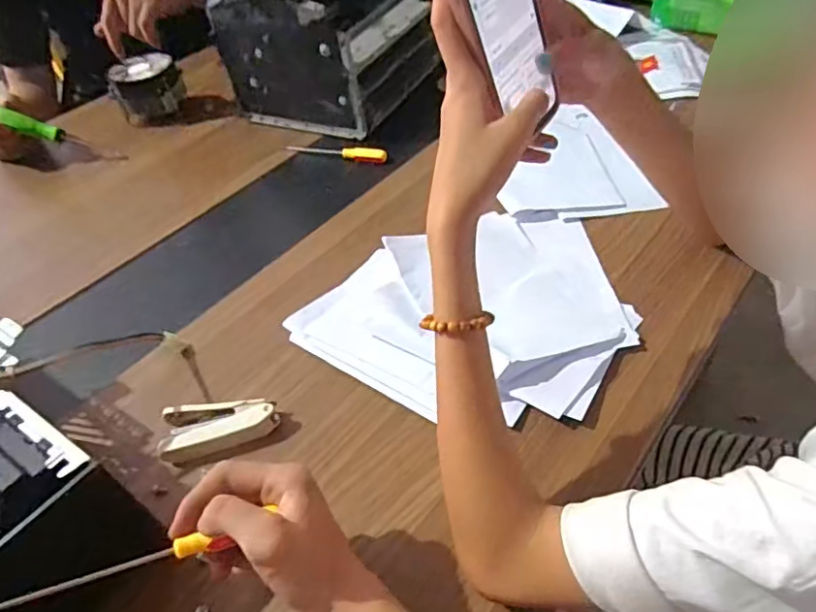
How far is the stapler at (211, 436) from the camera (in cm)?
46.6
